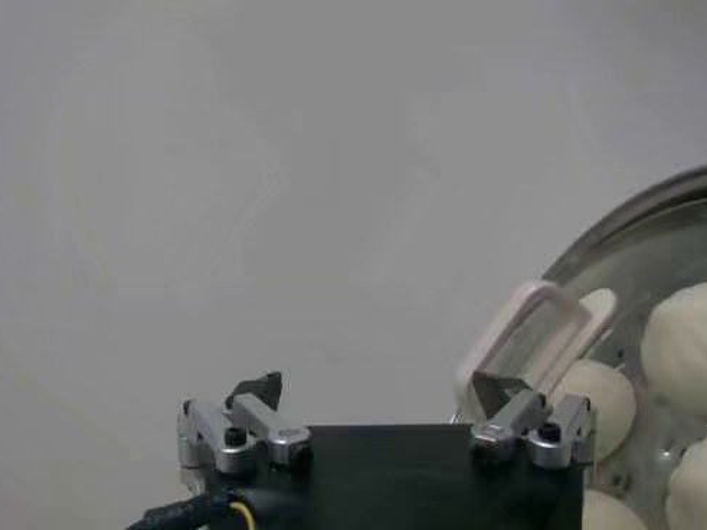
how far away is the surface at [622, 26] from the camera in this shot approx. 646 millimetres
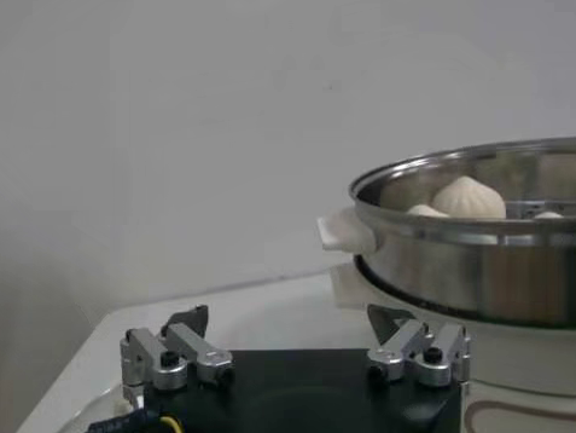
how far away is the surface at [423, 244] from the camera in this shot approx. 282 millimetres
